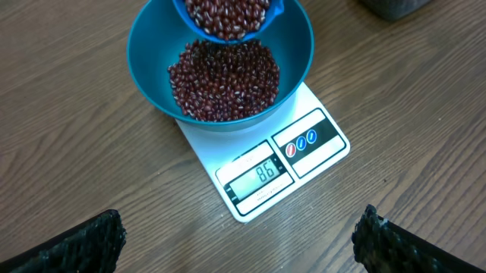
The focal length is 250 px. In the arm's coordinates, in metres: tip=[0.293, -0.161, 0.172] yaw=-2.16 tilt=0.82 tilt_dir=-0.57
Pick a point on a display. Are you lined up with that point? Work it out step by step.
Display: pixel (263, 171)
Where the gripper would land if lowered straight down: (246, 228)
Error right in the image ≈ 0.019 m
Error up in the image ≈ 0.057 m
Image right, in the arm's axes = (cos(yaw), sin(yaw)) = (cos(-2.16), sin(-2.16)) = (-0.556, -0.831)
Image up, in the arm's axes = (-sin(yaw), cos(yaw)) = (0.831, -0.556)
Move = error right × image right + error up × image up = 0.019 × (-0.556, -0.831) + 0.057 × (0.831, -0.556) = (0.037, -0.047) m
New position = tip + move = (0.293, -0.161) + (0.037, -0.047) = (0.330, -0.208) m
Distance to move = √(0.037² + (-0.047)²) = 0.060 m
Lined up (within 0.02 m)? 0.060 ≥ 0.02, so no
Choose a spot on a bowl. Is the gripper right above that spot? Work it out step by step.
Bowl: pixel (161, 33)
Where the gripper would land if lowered straight down: (246, 228)
Error right in the image ≈ -0.090 m
Error up in the image ≈ 0.192 m
Image right, in the arm's axes = (cos(yaw), sin(yaw)) = (cos(-2.16), sin(-2.16)) = (-0.556, -0.831)
Image up, in the arm's axes = (-sin(yaw), cos(yaw)) = (0.831, -0.556)
Move = error right × image right + error up × image up = -0.090 × (-0.556, -0.831) + 0.192 × (0.831, -0.556) = (0.210, -0.032) m
New position = tip + move = (0.293, -0.161) + (0.210, -0.032) = (0.503, -0.193) m
Distance to move = √(0.210² + (-0.032)²) = 0.212 m
Lined up (within 0.02 m)? 0.212 ≥ 0.02, so no
